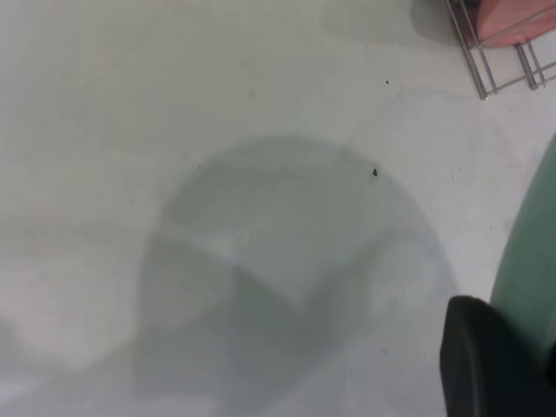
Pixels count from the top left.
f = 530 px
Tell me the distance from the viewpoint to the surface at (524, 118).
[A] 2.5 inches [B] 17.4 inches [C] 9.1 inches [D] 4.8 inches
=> [B]
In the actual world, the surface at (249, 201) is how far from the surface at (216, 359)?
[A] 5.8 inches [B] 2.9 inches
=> [B]
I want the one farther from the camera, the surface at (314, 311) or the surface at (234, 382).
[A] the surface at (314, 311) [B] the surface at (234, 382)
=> [A]
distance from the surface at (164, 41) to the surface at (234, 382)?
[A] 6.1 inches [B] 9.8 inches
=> [A]
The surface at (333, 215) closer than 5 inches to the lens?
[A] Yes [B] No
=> [B]
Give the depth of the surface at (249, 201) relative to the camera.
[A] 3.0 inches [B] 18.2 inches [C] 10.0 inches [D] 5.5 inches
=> [C]
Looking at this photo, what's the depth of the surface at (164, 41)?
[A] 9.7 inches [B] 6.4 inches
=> [A]
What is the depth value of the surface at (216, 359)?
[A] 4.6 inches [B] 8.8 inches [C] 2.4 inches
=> [B]
